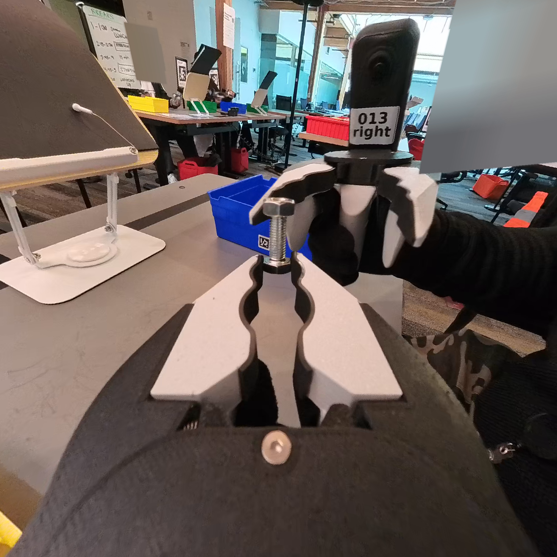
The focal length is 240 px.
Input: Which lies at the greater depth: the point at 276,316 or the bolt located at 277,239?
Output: The point at 276,316.
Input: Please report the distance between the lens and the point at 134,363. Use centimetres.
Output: 7.1 cm.
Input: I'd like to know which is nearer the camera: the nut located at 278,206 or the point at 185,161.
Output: The nut located at 278,206.
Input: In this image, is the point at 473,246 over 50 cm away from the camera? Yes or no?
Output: No.
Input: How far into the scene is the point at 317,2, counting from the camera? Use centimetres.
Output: 282.6 cm.
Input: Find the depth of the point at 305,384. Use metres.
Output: 0.073 m.
